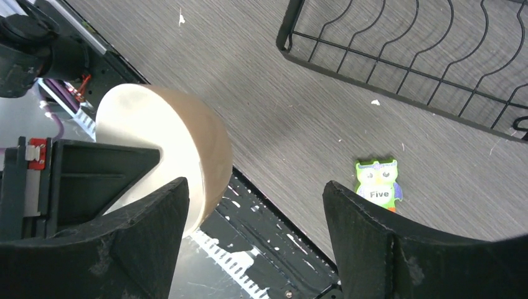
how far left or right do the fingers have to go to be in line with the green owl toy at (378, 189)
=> 14.9 centimetres to the right
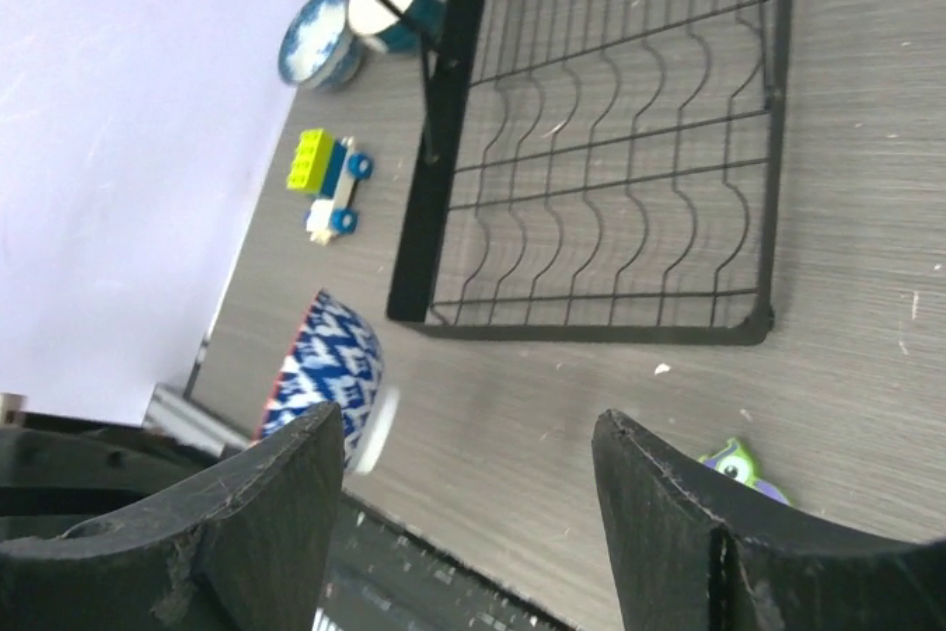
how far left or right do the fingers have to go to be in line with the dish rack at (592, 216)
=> 9.5 centimetres to the right
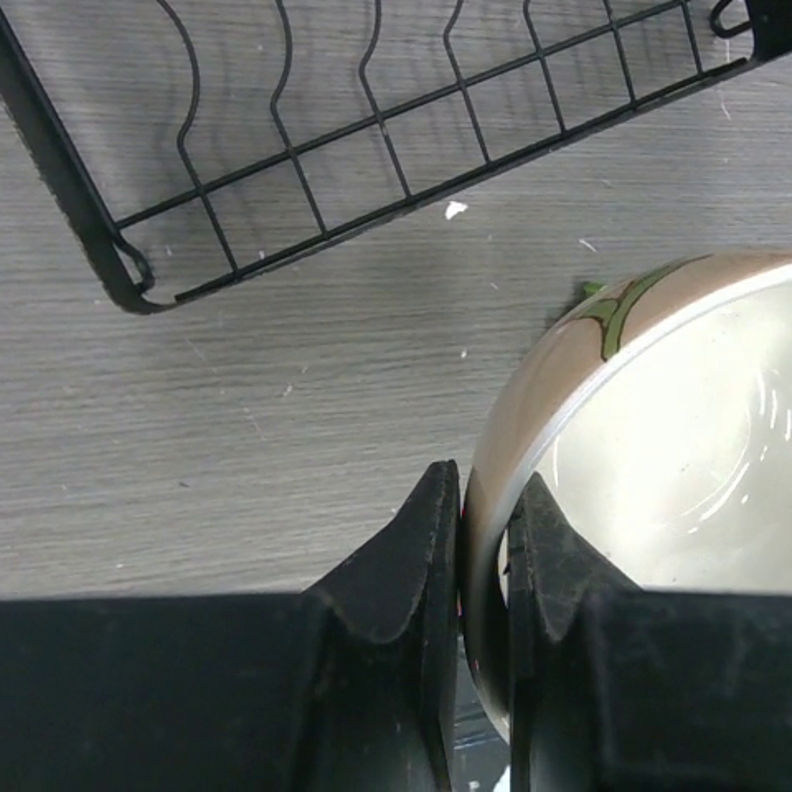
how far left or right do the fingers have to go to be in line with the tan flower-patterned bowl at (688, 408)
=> 4.9 centimetres to the right
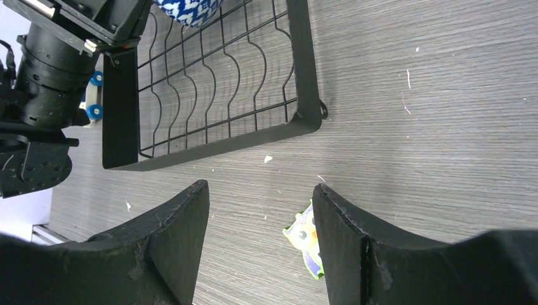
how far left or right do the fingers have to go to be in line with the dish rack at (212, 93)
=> 6.5 centimetres to the left
